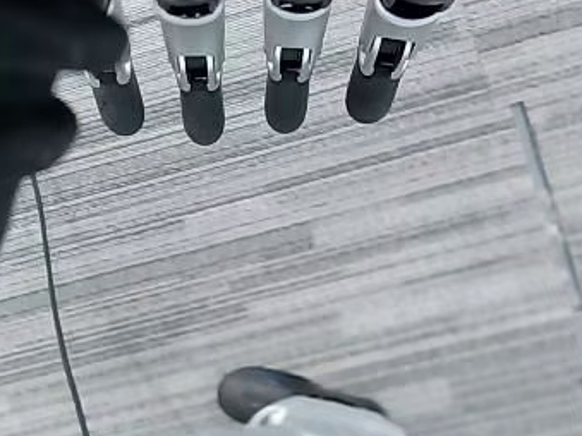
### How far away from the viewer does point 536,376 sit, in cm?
61.4 centimetres.

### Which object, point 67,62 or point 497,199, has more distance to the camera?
Point 497,199.

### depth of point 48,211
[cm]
60.8 centimetres.

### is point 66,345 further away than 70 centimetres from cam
Nope.

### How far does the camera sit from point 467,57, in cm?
65.6 centimetres.

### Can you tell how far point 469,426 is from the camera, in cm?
60.3 centimetres.

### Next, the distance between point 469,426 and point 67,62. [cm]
62.7 centimetres.

